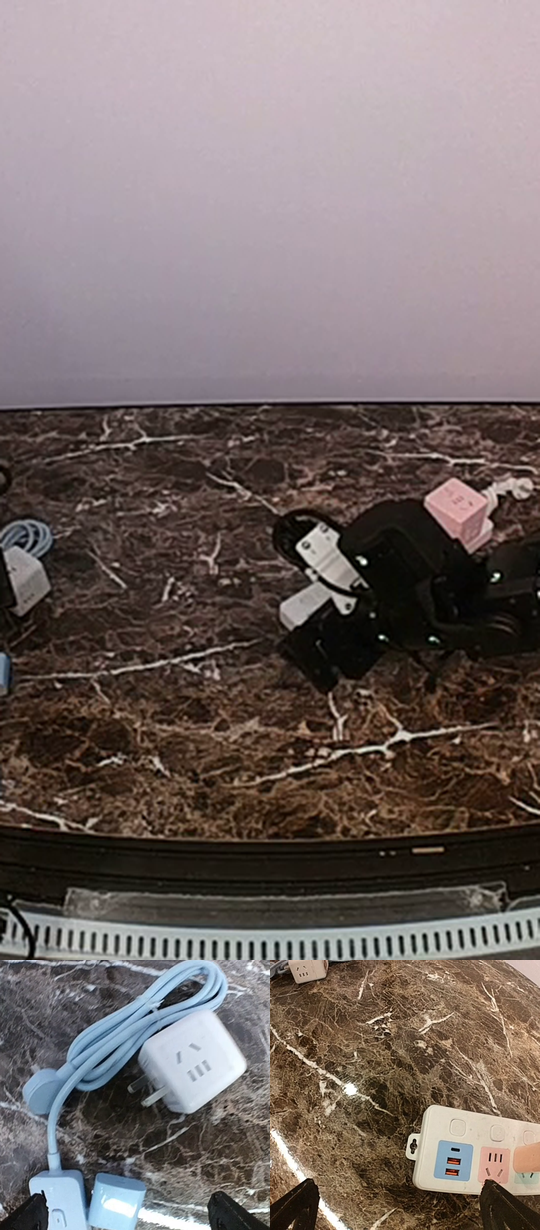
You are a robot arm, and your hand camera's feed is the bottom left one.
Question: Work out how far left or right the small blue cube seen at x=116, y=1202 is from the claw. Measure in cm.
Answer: 1.0cm to the left or so.

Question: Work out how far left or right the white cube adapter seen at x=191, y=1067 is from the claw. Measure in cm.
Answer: 3.9cm to the right or so.

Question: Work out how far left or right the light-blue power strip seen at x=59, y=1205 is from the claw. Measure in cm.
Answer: 5.7cm to the left or so.

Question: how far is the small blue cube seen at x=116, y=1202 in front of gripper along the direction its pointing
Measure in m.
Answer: 0.044m forward.

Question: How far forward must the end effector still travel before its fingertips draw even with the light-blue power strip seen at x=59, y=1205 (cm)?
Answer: That'd be 4.0cm.

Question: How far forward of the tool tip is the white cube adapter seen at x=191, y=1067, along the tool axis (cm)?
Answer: 6.5cm from the fingertips.

